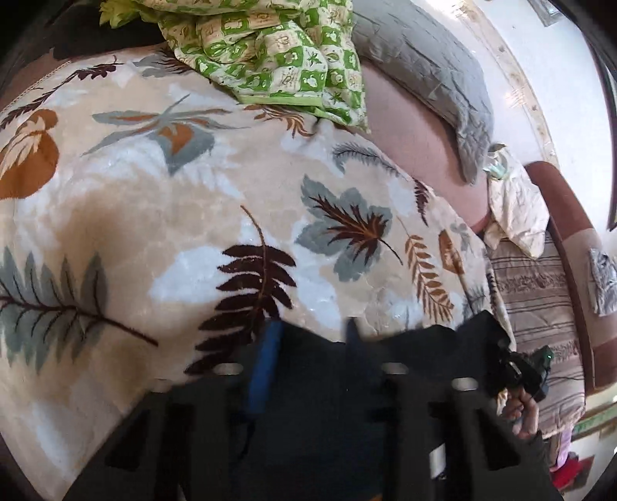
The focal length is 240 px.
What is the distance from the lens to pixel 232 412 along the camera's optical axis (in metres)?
0.062

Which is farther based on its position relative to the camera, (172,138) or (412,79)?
(412,79)

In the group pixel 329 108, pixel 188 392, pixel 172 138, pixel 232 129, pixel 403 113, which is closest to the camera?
pixel 188 392

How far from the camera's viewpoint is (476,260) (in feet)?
1.862

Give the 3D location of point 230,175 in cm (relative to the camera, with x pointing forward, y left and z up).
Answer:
(17.8, 6.8, 7.2)

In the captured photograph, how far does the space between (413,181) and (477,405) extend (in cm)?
56.3

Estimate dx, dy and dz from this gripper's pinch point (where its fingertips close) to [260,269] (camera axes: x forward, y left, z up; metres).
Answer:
(0.037, 0.037, 0.030)

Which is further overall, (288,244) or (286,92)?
(286,92)

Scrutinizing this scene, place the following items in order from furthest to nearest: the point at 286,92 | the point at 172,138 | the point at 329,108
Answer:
the point at 329,108 → the point at 286,92 → the point at 172,138

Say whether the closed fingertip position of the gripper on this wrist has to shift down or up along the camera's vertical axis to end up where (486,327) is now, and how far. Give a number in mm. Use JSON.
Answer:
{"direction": "down", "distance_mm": 84}

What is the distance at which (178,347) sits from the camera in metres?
0.110

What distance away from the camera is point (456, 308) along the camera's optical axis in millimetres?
365

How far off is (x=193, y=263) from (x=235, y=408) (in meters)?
0.101

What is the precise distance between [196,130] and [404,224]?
1.037ft

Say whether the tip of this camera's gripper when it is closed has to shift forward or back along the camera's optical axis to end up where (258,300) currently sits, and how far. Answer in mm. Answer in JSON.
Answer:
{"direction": "forward", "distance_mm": 26}

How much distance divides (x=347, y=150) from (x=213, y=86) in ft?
0.742

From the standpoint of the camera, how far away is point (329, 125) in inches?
12.79

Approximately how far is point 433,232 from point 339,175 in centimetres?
24.6

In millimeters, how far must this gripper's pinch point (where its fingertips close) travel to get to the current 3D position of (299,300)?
48

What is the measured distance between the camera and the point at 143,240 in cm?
10.9

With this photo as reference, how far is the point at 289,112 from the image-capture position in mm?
280

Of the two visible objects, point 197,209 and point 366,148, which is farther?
point 366,148

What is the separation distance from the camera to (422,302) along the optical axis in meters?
0.296

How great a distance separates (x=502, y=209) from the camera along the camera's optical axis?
59.7 cm

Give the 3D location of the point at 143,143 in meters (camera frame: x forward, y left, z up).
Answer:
(0.111, 0.110, 0.078)

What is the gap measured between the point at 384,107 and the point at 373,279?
392mm

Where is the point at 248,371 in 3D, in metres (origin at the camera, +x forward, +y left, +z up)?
(0.081, 0.024, -0.041)
